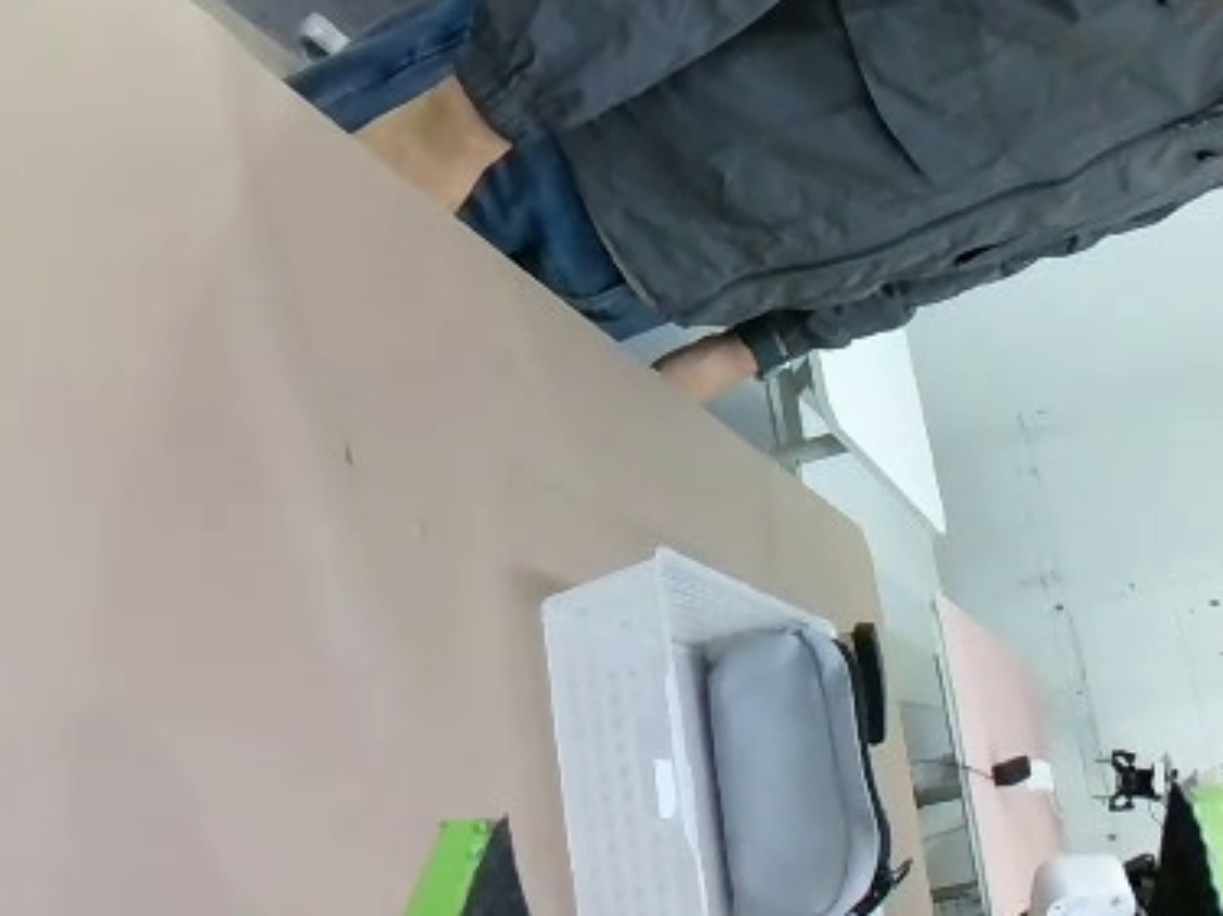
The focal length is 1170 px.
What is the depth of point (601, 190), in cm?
76.0
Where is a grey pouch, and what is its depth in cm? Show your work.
Position in the image: (784, 783)
Edges: (713, 784), (871, 763)
Apparent size = sqrt((871 - 713)**2 + (784 - 763)**2) = 159 px
True size ~ 10.1 cm
Depth = focal length * true size / apparent size = 1170 * 10.1 / 159 = 74.3 cm
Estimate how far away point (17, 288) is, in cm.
32.6
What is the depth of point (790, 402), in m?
1.537
